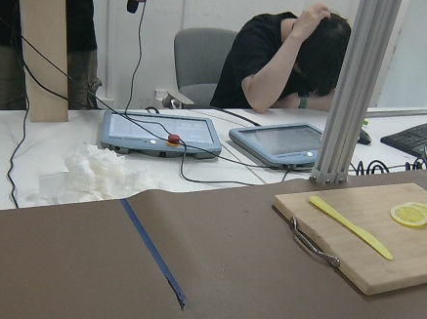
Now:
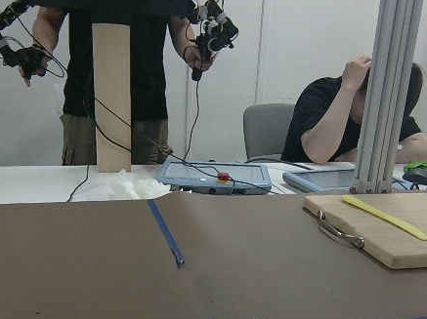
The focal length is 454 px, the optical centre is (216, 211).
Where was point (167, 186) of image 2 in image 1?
[119, 154]
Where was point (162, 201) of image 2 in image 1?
[138, 203]
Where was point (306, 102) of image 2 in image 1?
[247, 43]
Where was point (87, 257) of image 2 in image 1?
[86, 298]
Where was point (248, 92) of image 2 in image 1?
[175, 6]
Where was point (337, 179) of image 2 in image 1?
[281, 138]
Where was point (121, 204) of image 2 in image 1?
[94, 208]
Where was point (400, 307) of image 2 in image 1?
out of view
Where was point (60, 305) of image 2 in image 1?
out of view
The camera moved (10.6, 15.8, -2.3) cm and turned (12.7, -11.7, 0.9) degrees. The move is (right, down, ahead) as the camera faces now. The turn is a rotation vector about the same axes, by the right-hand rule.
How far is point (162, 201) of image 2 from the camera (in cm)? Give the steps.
Same point in image 1: (138, 203)
Lens distortion: small
Without the rotation = (138, 203) rotated by (-12.7, 11.7, -0.9) degrees = (232, 305)
Shift in y = 305 - 201 = 104 px
Pixels from centre = 305 - 211 = 94 px
Depth = (focal length * move down - pixels from centre * move ahead) / shift = (454 * 15.8 - 94 * (-2.3)) / 104 = (7173.2 - (-216.2)) / 104 = 7389.4 / 104 = 71.1 cm
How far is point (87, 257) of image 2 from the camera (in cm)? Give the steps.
Same point in image 1: (86, 298)
Lens distortion: small
Without the rotation = (86, 298) rotated by (-12.7, 11.7, -0.9) degrees = (179, 405)
Shift in y = 405 - 257 = 148 px
Pixels from centre = 405 - 211 = 194 px
Depth = (focal length * move down - pixels from centre * move ahead) / shift = (454 * 15.8 - 194 * (-2.3)) / 148 = (7173.2 - (-446.2)) / 148 = 7619.4 / 148 = 51.5 cm
